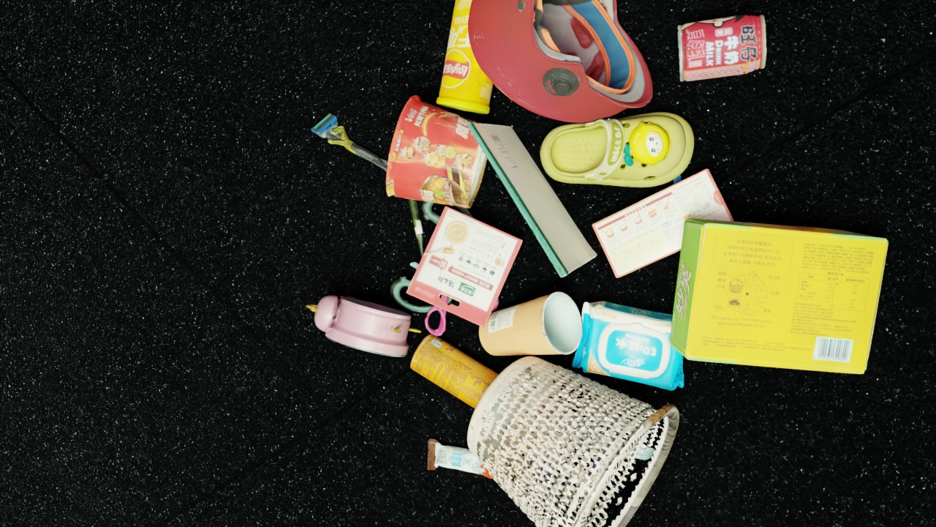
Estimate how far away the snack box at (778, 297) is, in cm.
77.0
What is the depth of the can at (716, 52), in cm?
78.7
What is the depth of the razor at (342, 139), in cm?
96.6
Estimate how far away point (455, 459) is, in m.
0.95
